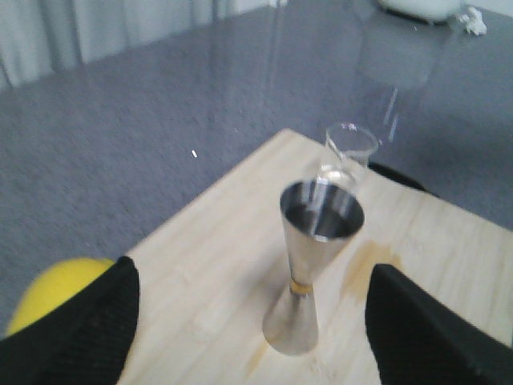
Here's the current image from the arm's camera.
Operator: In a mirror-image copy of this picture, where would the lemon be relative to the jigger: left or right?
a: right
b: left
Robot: a
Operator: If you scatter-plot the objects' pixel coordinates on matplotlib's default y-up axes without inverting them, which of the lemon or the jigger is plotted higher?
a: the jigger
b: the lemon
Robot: b
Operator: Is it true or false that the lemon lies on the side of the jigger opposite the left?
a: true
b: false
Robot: b
